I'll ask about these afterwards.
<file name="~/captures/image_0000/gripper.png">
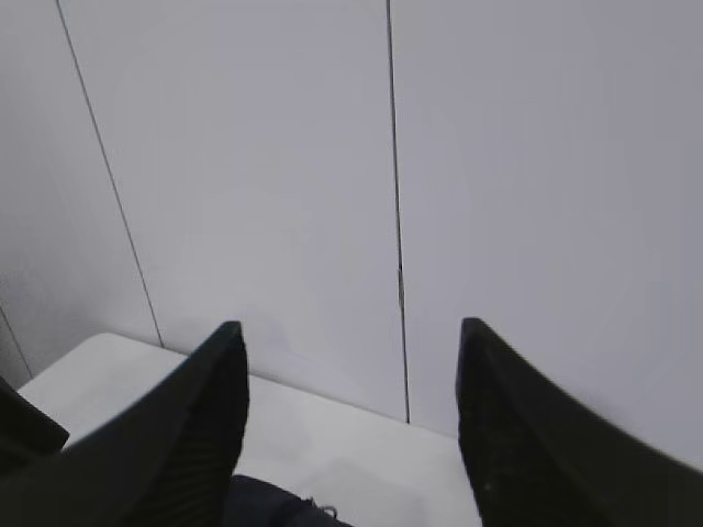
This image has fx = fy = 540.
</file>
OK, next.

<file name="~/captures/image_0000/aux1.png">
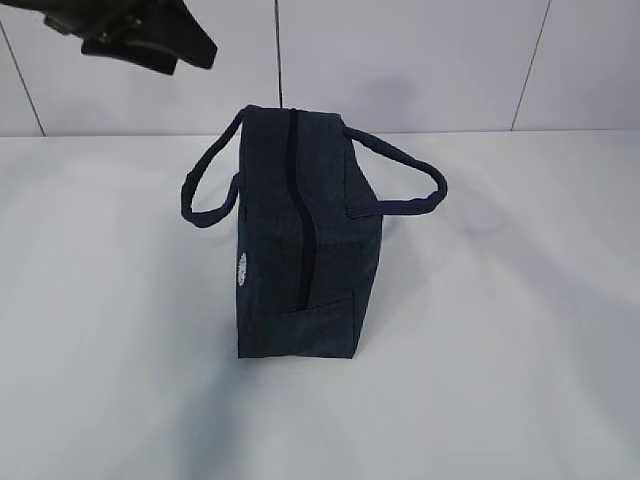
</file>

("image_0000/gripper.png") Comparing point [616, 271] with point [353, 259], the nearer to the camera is point [616, 271].
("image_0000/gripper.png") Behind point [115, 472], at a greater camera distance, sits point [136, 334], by 74.9 centimetres.
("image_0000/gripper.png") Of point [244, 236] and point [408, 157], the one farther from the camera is point [244, 236].
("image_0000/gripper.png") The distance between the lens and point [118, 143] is 62.7 centimetres.
